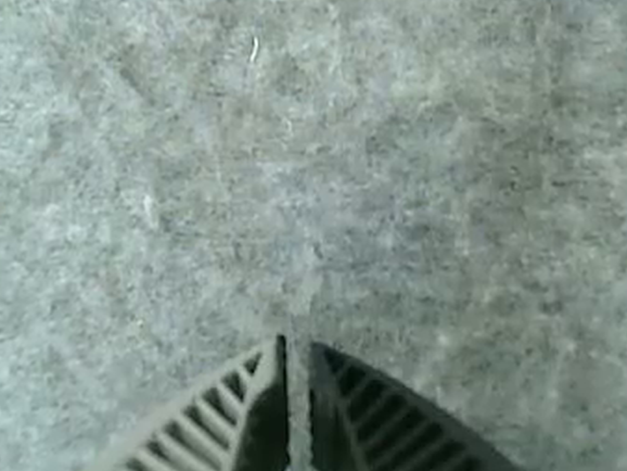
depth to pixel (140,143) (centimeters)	16.7
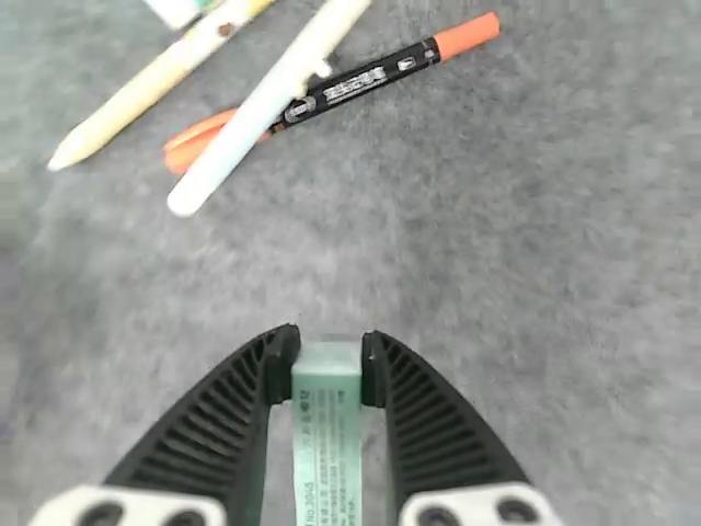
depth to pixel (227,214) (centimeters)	21.0
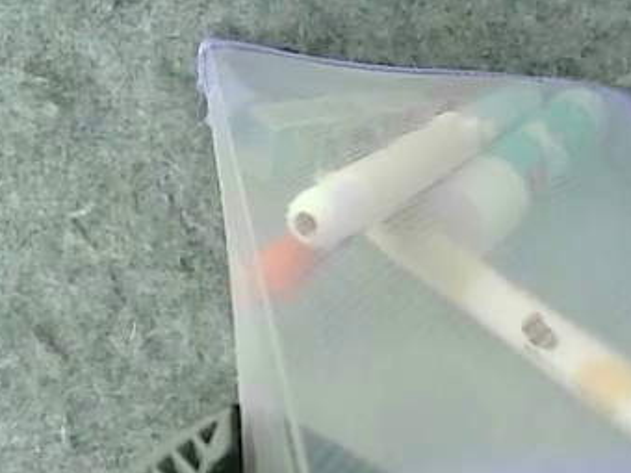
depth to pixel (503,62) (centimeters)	27.6
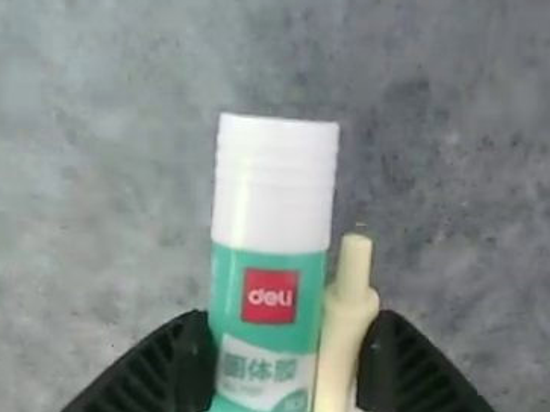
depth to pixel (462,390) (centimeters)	10.5
